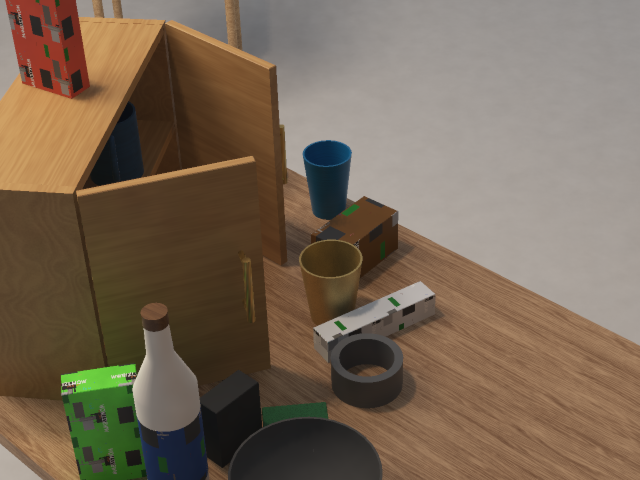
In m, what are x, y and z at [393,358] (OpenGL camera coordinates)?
(0.101, -0.163, -1.634)

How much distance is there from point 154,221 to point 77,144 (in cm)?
14.8

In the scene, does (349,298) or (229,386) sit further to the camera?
(349,298)

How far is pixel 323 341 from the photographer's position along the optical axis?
1.671 metres

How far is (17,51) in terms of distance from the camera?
1.607 metres

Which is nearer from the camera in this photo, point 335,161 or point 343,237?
point 343,237

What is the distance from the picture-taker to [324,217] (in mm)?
1959

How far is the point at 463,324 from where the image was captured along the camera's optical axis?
1742mm

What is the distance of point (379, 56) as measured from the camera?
3.952 metres

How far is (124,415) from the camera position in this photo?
1.452 m

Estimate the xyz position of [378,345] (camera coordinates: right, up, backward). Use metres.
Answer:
(0.082, -0.147, -1.653)

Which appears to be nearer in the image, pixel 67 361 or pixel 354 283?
pixel 67 361

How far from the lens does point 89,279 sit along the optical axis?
150.1 cm

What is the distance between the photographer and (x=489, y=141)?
138.23 inches

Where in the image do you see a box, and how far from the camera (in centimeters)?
(230, 416), 149.6 centimeters

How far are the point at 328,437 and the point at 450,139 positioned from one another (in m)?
2.123

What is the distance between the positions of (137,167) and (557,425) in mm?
698

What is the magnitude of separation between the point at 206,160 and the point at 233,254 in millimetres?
370
